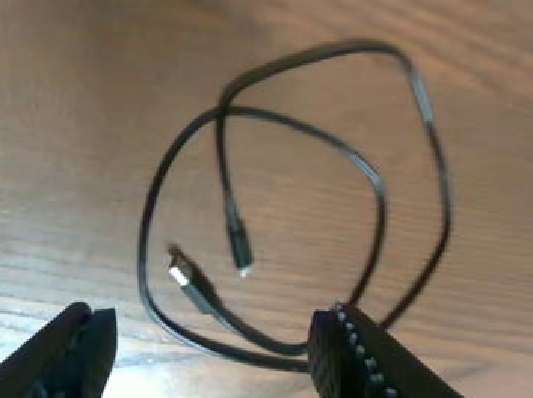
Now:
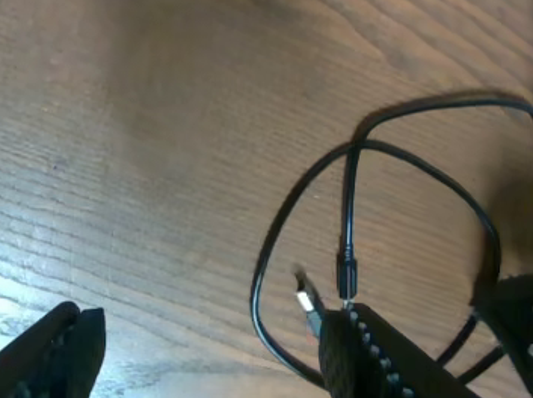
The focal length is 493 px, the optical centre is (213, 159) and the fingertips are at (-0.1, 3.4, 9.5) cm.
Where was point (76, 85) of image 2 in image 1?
out of view
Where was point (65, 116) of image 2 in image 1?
out of view
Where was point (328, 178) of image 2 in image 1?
[200, 154]
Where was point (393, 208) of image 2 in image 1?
[275, 172]
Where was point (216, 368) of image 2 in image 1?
[124, 362]
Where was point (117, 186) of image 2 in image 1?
out of view
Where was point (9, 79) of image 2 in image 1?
out of view
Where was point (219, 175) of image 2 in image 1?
[88, 171]
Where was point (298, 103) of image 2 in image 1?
[154, 86]
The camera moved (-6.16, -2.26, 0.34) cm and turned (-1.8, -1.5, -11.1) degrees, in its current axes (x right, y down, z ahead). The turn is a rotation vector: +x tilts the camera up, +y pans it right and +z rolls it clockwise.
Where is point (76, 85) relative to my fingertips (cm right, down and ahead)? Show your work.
Same point in image 1: out of view, so can't triangulate
Depth ≈ 23.7 cm
Right of the camera = (x - centre x) × depth / focal length = (76 - 213) × 23.7 / 493 = -6.6 cm
Down from the camera = (y - centre y) × depth / focal length = (85 - 159) × 23.7 / 493 = -3.6 cm
From the fingertips = (right, down, depth) - fingertips = (-6.6, -3.6, 23.7) - (-0.1, 3.4, 9.5) = (-6.5, -7.0, 14.2) cm
Would the fingertips close on that exact spot? no
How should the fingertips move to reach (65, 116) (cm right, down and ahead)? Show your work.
Same point in image 1: out of view, so can't triangulate
Depth ≈ 23.7 cm
Right of the camera = (x - centre x) × depth / focal length = (65 - 213) × 23.7 / 493 = -7.1 cm
Down from the camera = (y - centre y) × depth / focal length = (116 - 159) × 23.7 / 493 = -2.1 cm
From the fingertips = (right, down, depth) - fingertips = (-7.1, -2.1, 23.7) - (-0.1, 3.4, 9.5) = (-7.0, -5.5, 14.2) cm
Would the fingertips close on that exact spot? no
